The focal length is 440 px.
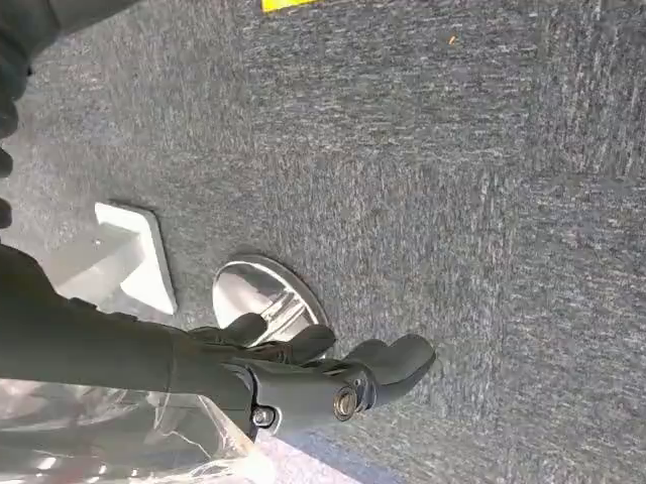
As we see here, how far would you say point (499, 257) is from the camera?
2.101ft

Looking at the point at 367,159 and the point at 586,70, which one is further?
the point at 367,159

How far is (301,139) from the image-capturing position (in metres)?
0.74

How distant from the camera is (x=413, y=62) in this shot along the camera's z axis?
0.60 meters

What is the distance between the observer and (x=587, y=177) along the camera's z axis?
1.795 feet

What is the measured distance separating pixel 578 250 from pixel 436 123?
251 millimetres

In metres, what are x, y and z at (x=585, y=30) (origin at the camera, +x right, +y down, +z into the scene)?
(0.290, -0.234, 0.494)

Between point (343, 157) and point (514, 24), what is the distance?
11.53 inches

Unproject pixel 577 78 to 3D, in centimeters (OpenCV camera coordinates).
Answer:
(29.3, -18.9, 51.4)

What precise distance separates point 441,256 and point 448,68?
0.897ft

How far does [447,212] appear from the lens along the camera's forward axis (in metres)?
0.65

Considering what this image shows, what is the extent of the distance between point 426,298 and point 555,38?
0.41 metres

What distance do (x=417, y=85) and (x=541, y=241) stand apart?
27.1 cm

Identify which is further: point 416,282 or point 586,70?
point 416,282

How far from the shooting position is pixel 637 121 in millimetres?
503

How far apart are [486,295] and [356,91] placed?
1.199 ft

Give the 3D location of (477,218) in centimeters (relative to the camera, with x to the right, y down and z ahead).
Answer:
(22.0, -3.4, 63.4)

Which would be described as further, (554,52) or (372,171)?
(372,171)

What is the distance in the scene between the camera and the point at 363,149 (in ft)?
2.25

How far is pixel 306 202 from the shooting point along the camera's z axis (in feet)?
2.57

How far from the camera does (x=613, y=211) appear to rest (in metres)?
0.55
